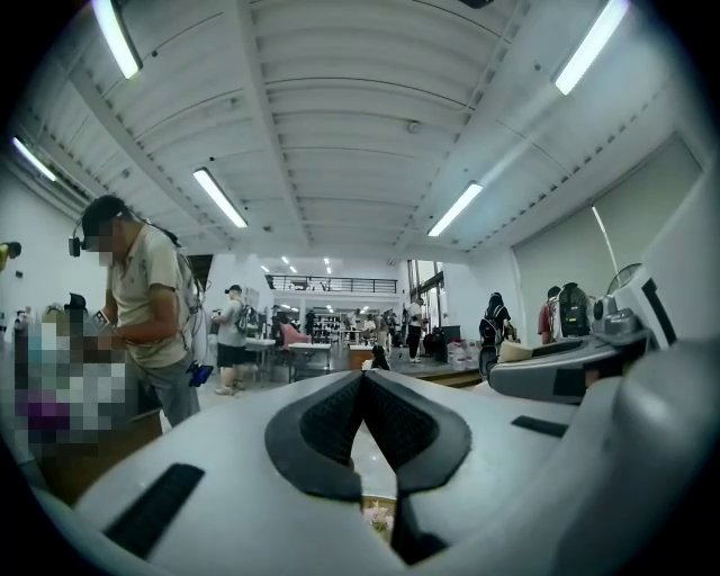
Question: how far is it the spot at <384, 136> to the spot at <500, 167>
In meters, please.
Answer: 1.47 meters

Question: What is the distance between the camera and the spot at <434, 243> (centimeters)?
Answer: 347 centimeters

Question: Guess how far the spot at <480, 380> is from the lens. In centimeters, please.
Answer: 245 centimeters

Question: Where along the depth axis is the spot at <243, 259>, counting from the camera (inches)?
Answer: 127 inches

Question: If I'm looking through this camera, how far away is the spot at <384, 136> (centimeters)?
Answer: 135 centimeters

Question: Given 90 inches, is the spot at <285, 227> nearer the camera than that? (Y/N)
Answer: N

